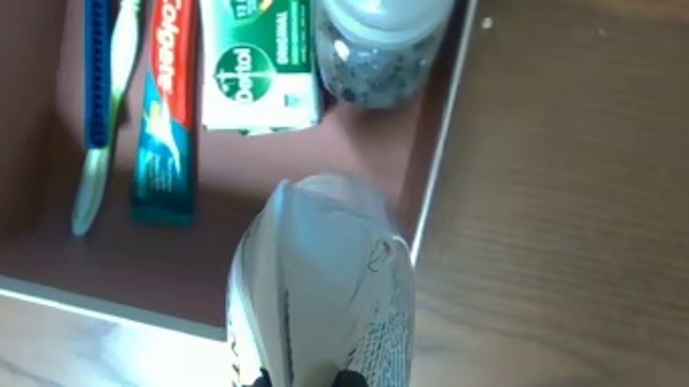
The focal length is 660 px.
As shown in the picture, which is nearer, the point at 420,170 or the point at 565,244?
the point at 420,170

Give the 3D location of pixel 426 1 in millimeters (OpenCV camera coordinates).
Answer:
(21, -49, 169)

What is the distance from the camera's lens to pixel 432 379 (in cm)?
35.5

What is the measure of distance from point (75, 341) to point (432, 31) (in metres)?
0.28

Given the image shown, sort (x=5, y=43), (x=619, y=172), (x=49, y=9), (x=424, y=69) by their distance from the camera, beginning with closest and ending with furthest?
(x=424, y=69), (x=5, y=43), (x=49, y=9), (x=619, y=172)

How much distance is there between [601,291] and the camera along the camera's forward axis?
34.3 centimetres

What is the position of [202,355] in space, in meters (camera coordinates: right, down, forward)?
(-0.078, 0.089, 0.357)

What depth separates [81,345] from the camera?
360mm

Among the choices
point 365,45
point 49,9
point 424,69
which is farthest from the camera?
point 49,9

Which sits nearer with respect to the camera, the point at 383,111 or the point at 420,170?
the point at 420,170

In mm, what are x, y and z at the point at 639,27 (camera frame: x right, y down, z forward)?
(141, -80, 320)

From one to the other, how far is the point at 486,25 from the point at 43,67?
21.8 centimetres

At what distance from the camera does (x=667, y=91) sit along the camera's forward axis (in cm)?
32.4

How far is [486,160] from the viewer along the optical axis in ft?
1.09

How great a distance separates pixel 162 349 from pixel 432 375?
0.486 ft

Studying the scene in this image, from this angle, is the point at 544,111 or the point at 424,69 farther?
the point at 544,111

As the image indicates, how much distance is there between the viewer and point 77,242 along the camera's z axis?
0.33 metres

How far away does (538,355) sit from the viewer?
1.149 ft

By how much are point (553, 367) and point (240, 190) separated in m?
0.19

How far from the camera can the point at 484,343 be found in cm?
35.0

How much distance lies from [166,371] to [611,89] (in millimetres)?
276

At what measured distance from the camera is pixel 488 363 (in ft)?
1.16

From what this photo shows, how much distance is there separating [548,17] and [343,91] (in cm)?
14.2
